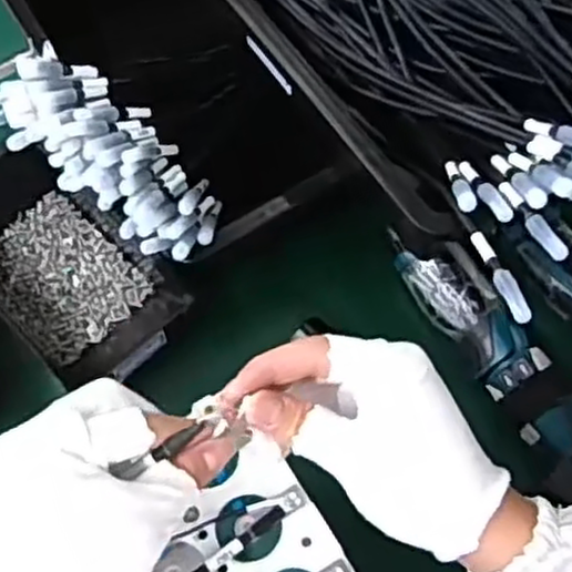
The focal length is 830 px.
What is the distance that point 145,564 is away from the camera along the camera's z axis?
0.326 meters

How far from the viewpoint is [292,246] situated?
0.596m

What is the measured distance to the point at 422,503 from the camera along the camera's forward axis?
366 millimetres

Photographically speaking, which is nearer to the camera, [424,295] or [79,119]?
[79,119]

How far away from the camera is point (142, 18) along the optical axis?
2.136ft

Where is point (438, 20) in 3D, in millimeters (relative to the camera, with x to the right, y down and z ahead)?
(105, -182, 575)

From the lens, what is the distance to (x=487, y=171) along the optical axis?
0.470 metres

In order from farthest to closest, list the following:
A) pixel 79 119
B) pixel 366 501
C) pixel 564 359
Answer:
pixel 564 359, pixel 79 119, pixel 366 501

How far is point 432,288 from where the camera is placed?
0.579 metres

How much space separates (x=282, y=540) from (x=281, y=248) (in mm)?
247

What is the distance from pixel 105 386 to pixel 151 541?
75 millimetres

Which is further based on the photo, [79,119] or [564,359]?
[564,359]

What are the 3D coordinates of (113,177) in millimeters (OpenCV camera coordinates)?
(-108, -67, 527)

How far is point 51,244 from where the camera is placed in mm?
627

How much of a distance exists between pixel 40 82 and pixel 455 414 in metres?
0.335

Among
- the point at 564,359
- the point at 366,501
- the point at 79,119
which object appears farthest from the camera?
the point at 564,359

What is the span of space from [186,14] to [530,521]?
0.464 metres

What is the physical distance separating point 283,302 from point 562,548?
0.962ft

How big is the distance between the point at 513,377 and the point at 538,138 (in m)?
0.165

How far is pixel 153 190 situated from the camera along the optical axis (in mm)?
530

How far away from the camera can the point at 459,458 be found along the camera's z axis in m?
0.364

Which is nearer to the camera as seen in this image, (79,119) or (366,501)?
(366,501)

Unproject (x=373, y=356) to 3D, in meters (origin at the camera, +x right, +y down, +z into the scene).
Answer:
(0.041, 0.033, 0.382)
